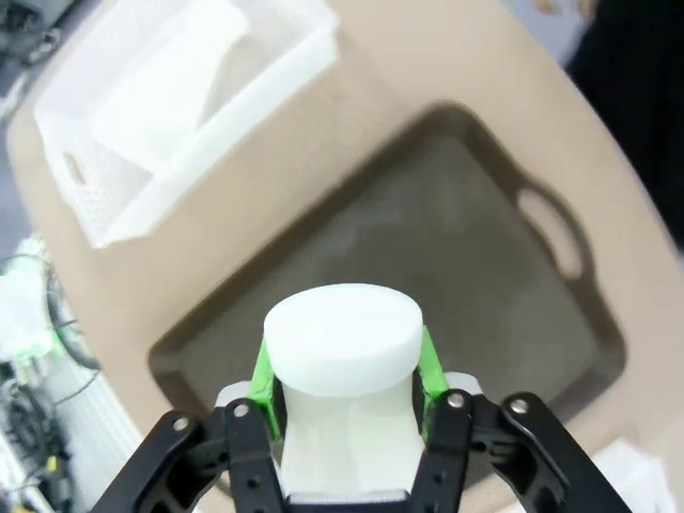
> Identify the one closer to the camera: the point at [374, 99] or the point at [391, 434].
The point at [391, 434].
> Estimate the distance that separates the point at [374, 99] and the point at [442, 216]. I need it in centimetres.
11.9cm.
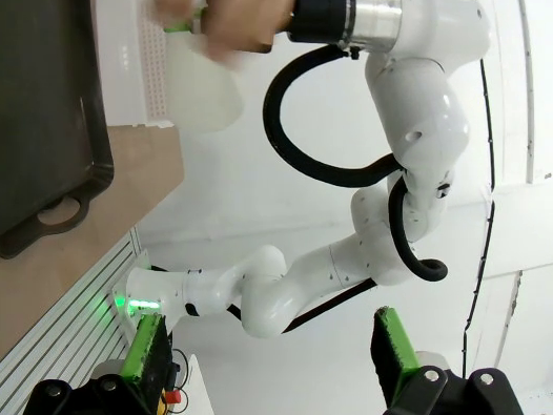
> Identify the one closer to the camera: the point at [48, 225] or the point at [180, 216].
The point at [48, 225].
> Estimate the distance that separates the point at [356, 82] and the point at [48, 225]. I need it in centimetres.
144.9cm.
